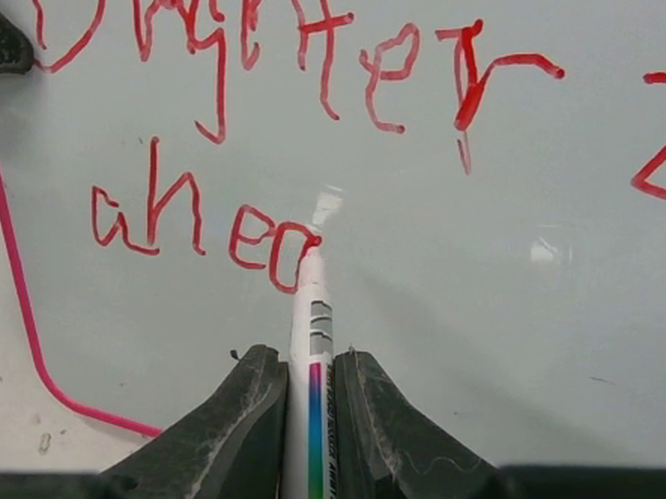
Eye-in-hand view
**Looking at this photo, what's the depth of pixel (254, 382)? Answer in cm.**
11.4 cm.

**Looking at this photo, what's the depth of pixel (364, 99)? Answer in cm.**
20.9 cm.

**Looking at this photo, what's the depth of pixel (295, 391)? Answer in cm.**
12.5 cm.

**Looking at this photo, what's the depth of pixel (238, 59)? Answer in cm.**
22.2 cm.

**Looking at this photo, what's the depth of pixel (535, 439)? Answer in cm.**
22.3 cm.

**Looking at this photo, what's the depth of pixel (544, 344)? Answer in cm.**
21.1 cm.

